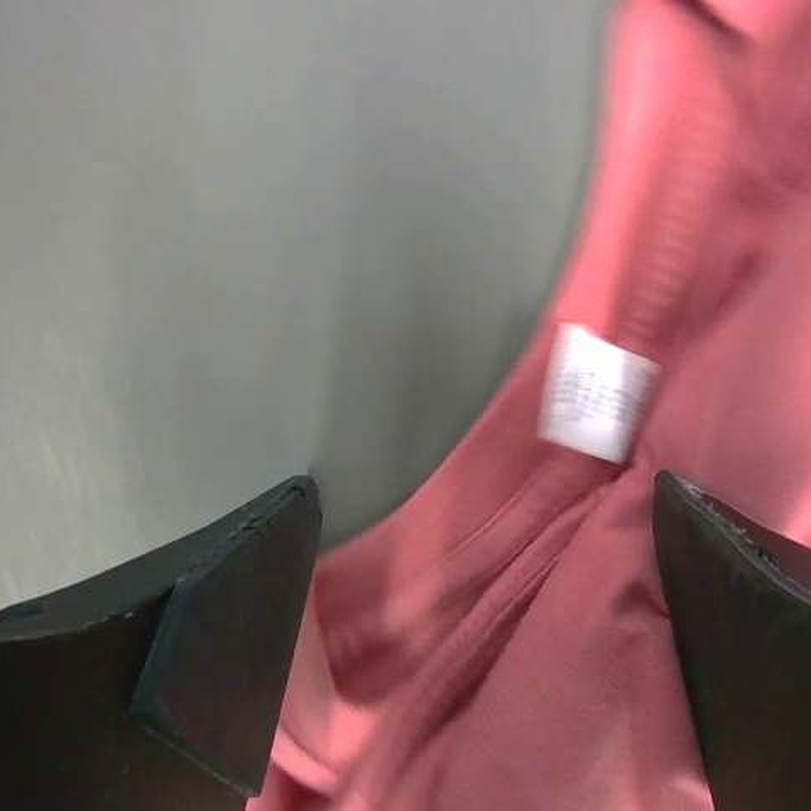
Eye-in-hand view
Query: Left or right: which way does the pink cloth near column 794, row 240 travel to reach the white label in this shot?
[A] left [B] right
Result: [A] left
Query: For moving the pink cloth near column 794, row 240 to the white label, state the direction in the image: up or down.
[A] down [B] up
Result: [A] down
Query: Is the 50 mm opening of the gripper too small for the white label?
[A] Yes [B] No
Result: [B] No
